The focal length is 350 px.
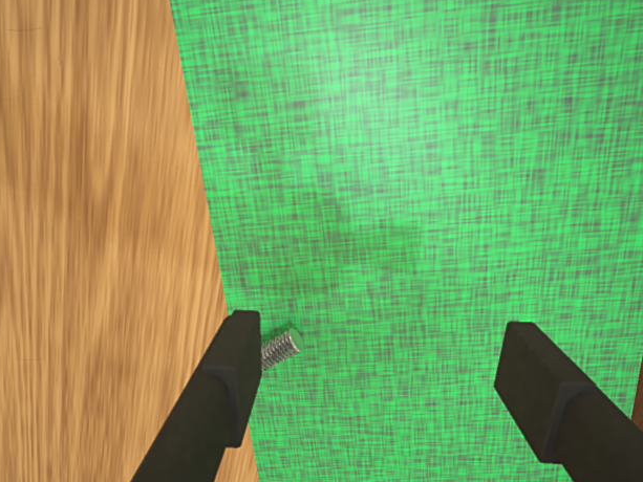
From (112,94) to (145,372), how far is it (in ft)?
0.593

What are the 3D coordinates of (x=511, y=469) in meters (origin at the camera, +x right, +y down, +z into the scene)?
(0.135, 0.163, 0.250)

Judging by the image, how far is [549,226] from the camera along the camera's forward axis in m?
0.199

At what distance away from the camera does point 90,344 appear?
0.243 metres

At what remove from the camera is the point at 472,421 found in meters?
0.240

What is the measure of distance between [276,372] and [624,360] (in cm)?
22.2

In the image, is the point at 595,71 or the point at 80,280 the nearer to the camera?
the point at 595,71

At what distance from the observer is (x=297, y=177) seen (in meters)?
0.200

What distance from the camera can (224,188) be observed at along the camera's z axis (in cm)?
20.4

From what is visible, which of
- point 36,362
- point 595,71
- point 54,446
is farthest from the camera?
point 54,446

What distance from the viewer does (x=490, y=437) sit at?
243 millimetres

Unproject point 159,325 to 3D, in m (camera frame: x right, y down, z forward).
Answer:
(-0.108, 0.056, 0.236)

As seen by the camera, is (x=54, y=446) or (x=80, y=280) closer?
(x=80, y=280)

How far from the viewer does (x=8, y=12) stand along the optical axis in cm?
18.6

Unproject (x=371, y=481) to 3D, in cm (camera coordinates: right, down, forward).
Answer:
(3.7, 17.8, 26.1)

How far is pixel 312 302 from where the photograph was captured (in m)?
0.222

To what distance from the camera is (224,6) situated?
17.7cm

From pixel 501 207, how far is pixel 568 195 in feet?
0.116

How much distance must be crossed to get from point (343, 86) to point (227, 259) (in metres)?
0.120

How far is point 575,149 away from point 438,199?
0.074 meters

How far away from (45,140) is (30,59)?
43mm

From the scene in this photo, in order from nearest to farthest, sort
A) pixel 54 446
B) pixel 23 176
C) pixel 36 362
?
pixel 23 176 → pixel 36 362 → pixel 54 446

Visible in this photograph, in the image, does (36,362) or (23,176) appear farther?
(36,362)
